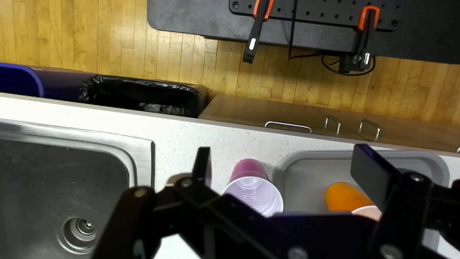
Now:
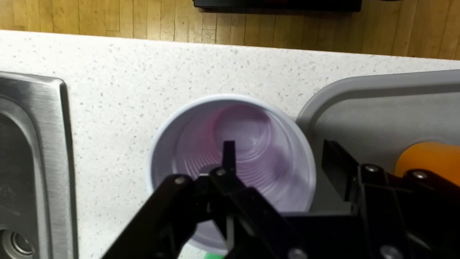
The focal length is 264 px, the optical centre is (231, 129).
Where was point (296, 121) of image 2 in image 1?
[277, 169]
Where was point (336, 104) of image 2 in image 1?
[298, 161]
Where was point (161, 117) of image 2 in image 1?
hidden
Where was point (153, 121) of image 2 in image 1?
hidden
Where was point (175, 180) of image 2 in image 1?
on the gripper
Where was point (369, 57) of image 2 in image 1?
[315, 139]
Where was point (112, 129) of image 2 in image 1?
[178, 168]
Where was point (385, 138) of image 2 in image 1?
[321, 179]
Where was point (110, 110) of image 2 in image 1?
[178, 158]
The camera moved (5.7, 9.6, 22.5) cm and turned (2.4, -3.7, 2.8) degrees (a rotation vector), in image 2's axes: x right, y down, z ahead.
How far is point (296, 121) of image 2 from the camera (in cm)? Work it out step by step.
Match in image 1: (277, 169)
Lens distortion: small
Corrected for the turn = (277, 169) rotated by (-2.4, 3.7, -2.8) degrees = (297, 178)
Shift in y = 178 - 121 = 57 px
Pixels from centre = 178 - 129 = 49 px
Depth = (focal length · move down - pixels from centre · move ahead) / shift = (264 · 9.6 - 49 · 22.5) / 57 = (2534.4 - 1102.5) / 57 = 1431.9 / 57 = 25.1 cm
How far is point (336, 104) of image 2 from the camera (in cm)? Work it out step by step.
Match in image 1: (298, 161)
Lens distortion: small
Corrected for the turn = (298, 161) rotated by (-2.4, 3.7, -2.8) degrees = (319, 169)
Shift in y = 169 - 104 = 65 px
Pixels from centre = 169 - 129 = 40 px
Depth = (focal length · move down - pixels from centre · move ahead) / shift = (264 · 9.6 - 40 · 22.5) / 65 = (2534.4 - 900) / 65 = 1634.4 / 65 = 25.1 cm
